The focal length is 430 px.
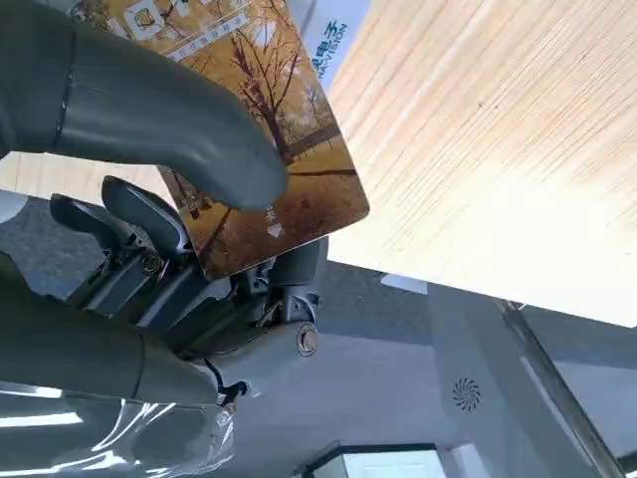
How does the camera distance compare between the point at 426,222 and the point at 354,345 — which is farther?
the point at 354,345

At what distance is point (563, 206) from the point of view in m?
0.280

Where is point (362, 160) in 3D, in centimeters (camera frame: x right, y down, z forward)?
(2.0, -3.7, 20.9)

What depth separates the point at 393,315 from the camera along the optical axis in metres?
1.921

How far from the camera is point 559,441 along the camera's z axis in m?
1.188

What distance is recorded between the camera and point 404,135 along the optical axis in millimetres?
205

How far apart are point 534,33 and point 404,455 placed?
3908mm

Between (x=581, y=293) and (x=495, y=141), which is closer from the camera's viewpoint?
(x=495, y=141)

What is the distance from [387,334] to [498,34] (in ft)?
6.407

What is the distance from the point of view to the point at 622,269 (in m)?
0.357

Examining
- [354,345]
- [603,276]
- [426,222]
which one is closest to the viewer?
[426,222]

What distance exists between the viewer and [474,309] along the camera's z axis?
4.728ft

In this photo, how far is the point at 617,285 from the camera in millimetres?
377

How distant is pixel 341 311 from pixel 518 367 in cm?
68.6

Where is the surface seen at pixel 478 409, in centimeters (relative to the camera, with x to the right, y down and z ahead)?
(44.0, 47.6, 123.4)

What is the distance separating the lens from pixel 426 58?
17.8 centimetres

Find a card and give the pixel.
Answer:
(278, 139)
